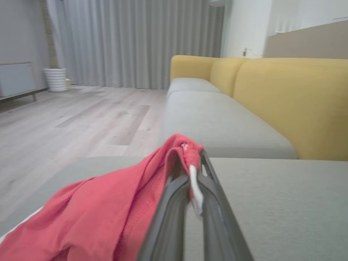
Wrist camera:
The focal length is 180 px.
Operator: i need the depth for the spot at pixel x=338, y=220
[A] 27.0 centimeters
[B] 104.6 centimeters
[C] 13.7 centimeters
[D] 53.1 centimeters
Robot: [A]
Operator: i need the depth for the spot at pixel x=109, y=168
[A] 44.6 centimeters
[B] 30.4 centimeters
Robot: [A]
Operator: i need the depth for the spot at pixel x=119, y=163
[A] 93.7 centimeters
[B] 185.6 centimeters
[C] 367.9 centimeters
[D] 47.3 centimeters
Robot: [D]
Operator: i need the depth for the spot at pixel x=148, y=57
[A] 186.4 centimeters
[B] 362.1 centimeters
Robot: [B]
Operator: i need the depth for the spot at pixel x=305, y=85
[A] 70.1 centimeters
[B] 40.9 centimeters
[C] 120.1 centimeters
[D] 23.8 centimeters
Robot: [A]
